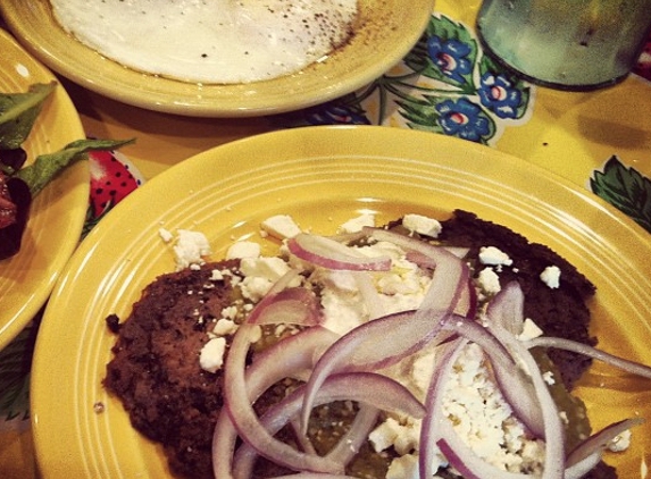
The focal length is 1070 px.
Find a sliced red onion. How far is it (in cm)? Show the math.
Pixel: (394, 326)
Opposite edges: (301, 414), (467, 267)
Span in the image = √((467 − 301)² + (414 − 267)²) = 222 px
True span ≈ 8.3 cm
Distance = focal length × true span / span in the image = 1070 × 8.3 / 222 = 40.0 cm
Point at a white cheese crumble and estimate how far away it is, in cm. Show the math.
Pixel: (358, 224)
Opposite edges: (339, 230), (374, 218)
Span in the image = √((374 − 339)² + (230 − 218)²) = 37 px
True span ≈ 1.6 cm
Distance = focal length × true span / span in the image = 1070 × 1.6 / 37 = 46.3 cm
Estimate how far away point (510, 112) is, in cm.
54.5
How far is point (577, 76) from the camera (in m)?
0.562
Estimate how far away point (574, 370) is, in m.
0.427
